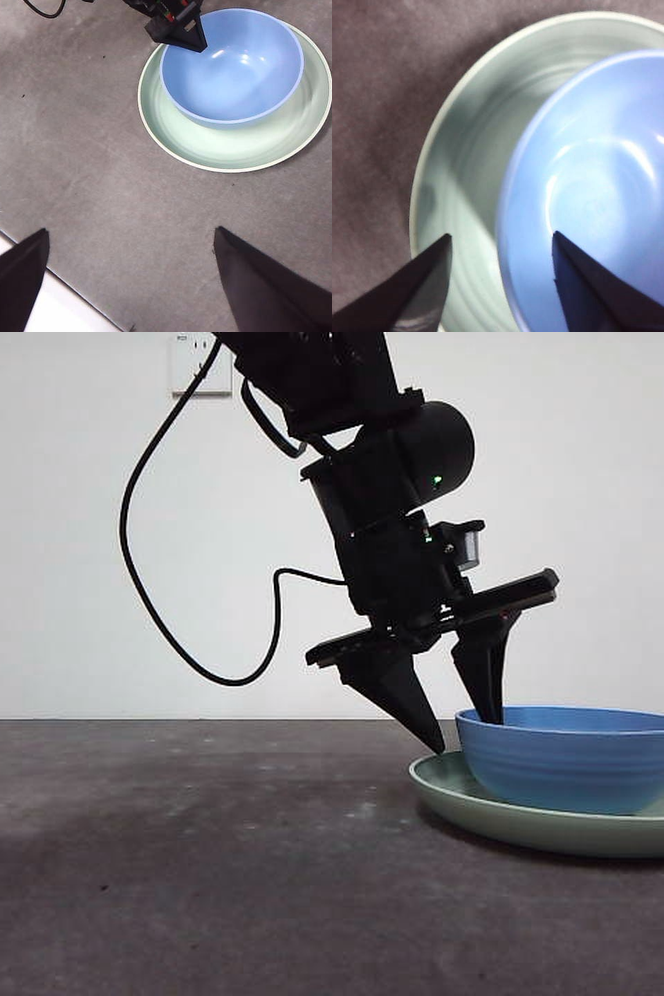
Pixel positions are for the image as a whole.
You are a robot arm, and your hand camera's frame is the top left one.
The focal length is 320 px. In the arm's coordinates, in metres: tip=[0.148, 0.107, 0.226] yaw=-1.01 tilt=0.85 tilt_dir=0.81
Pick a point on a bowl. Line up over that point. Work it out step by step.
Bowl: at (232, 63)
Spot straight below the gripper: (187, 282)
Gap right in the image ≈ 0.068 m
Gap up in the image ≈ 0.244 m
Image right, in the arm's axes = (cos(yaw), sin(yaw)) = (cos(-1.01), sin(-1.01)) = (0.532, -0.847)
Image up, in the arm's axes = (-sin(yaw), cos(yaw)) = (0.847, 0.532)
Move = gap right * image right + gap up * image up = 0.068 * (0.532, -0.847) + 0.244 * (0.847, 0.532) = (0.243, 0.072) m
Goal = tip + move = (0.148, 0.107) + (0.243, 0.072) = (0.391, 0.179) m
Length of the move = sqrt(0.243^2 + 0.072^2) = 0.253 m
Lined up already (within 0.02 m)? 0.253 >= 0.02, so no
